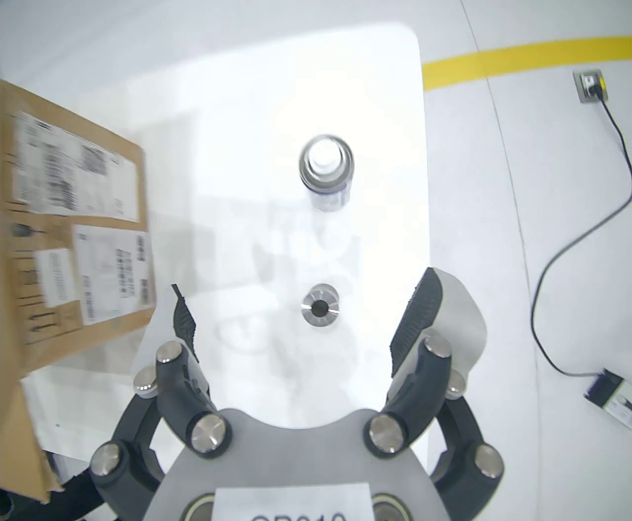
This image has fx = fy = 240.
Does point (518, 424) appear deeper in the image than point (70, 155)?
Yes.
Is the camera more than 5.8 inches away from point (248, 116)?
Yes.
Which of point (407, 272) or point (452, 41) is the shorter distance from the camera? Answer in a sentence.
Point (407, 272) is nearer.
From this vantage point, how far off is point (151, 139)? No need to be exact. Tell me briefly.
12 inches from the camera.
